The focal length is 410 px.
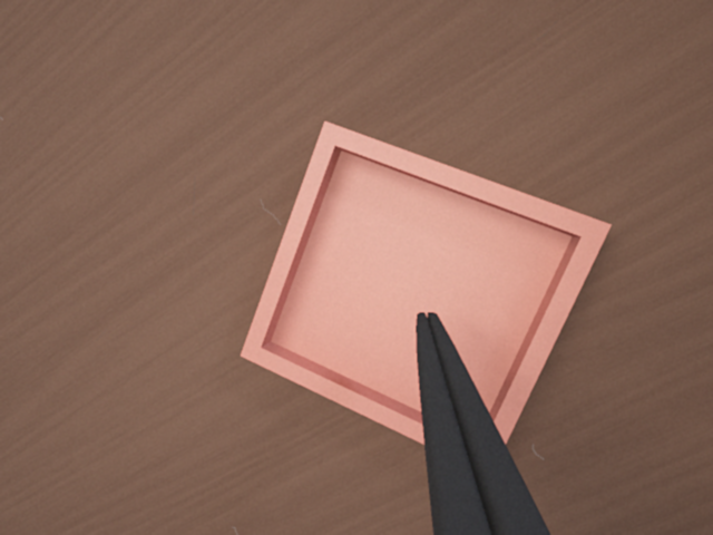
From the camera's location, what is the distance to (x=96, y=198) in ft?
0.601

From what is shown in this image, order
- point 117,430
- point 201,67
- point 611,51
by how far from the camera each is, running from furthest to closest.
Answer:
point 117,430 > point 201,67 > point 611,51

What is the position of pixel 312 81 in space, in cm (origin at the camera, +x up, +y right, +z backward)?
(7.3, -1.7, -15.9)

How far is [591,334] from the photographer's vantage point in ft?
0.478

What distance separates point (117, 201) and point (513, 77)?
171 millimetres

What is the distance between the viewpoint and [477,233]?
0.148m

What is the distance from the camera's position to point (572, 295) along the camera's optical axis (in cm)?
13.4

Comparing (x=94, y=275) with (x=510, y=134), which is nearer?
(x=510, y=134)

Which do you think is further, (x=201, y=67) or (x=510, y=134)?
(x=201, y=67)

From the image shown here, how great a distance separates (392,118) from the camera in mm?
154

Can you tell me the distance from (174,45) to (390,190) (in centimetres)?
11.1

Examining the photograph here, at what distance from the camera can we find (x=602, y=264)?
0.143m

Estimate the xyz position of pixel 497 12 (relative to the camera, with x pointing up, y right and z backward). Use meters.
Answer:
(0.090, 0.050, -0.144)

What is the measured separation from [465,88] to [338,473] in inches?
6.28

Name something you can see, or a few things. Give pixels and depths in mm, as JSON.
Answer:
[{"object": "tray", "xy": [411, 262], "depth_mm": 154}]

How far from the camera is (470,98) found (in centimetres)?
14.8

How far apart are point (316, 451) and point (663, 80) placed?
0.612 ft

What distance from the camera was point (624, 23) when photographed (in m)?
0.136
